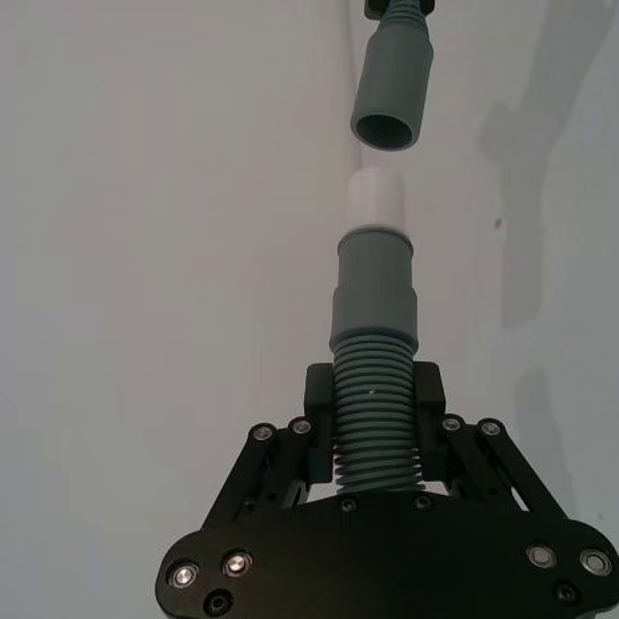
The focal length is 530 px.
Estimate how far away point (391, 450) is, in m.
0.144
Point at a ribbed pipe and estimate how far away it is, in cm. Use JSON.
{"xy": [375, 420], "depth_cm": 14.7}
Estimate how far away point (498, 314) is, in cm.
24.3
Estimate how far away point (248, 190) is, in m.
0.373
